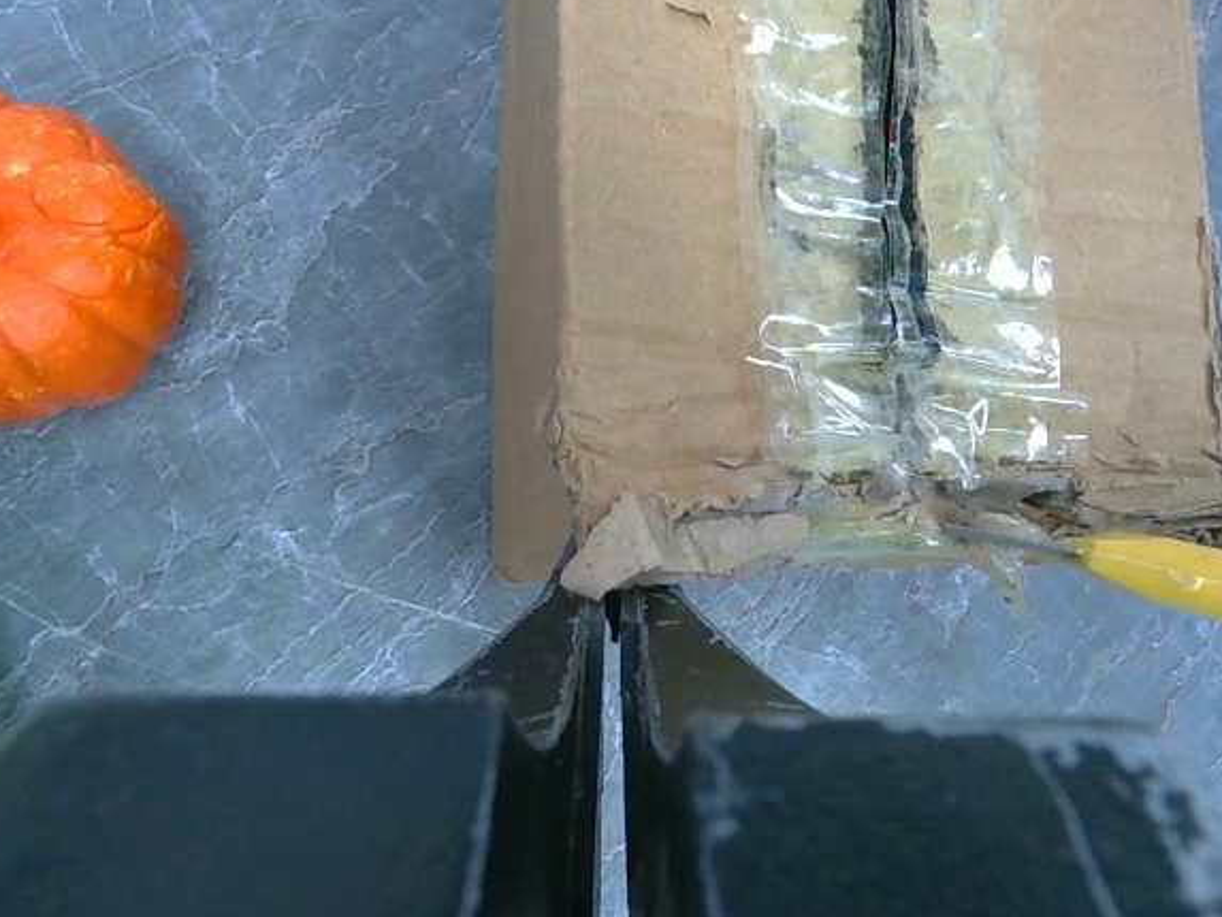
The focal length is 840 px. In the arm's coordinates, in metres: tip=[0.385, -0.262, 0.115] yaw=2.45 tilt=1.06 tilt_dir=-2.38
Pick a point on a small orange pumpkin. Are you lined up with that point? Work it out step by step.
Small orange pumpkin: at (50, 252)
Where the gripper would land, going straight down: (614, 554)
Gap right in the picture ≈ -0.117 m
Gap up in the picture ≈ 0.066 m
Picture right, in the arm's axes = (cos(yaw), sin(yaw)) = (cos(2.45), sin(2.45)) = (-0.770, 0.638)
Picture up, in the arm's axes = (-sin(yaw), cos(yaw)) = (-0.638, -0.770)
Move = gap right × picture right + gap up × picture up = -0.117 × (-0.770, 0.638) + 0.066 × (-0.638, -0.770) = (0.048, -0.125) m
Target = tip + move = (0.385, -0.262) + (0.048, -0.125) = (0.433, -0.387) m
Distance to move = √(0.048² + (-0.125)²) = 0.134 m
Lined up (within 0.02 m)? 0.134 ≥ 0.02, so no
